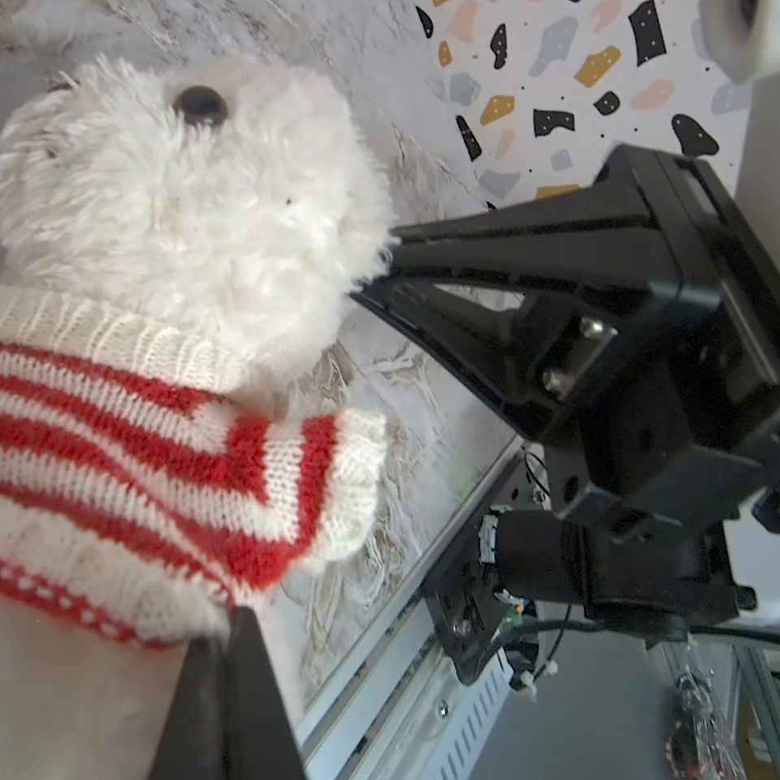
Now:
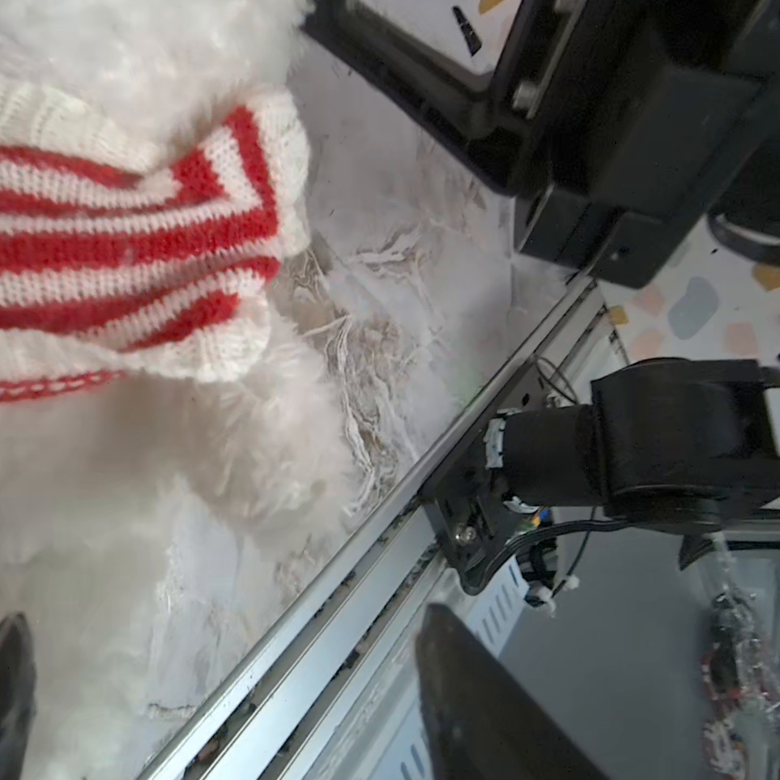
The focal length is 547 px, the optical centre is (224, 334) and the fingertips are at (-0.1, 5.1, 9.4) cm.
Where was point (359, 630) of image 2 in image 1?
[368, 717]
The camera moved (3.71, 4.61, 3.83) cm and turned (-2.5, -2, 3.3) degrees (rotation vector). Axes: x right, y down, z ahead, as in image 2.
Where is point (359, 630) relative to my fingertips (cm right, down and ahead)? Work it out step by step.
Same point in image 1: (368, 717)
Lens distortion: small, but non-square pixels can throw off triangulation
Depth ≈ 29.3 cm
Right of the camera ≈ 7.2 cm
Down from the camera ≈ 14.8 cm
From the fingertips = (right, down, depth) - fingertips = (7.2, 14.8, 29.3) - (-0.1, 5.1, 9.4) = (7.3, 9.7, 19.9) cm
Between the fingers? no
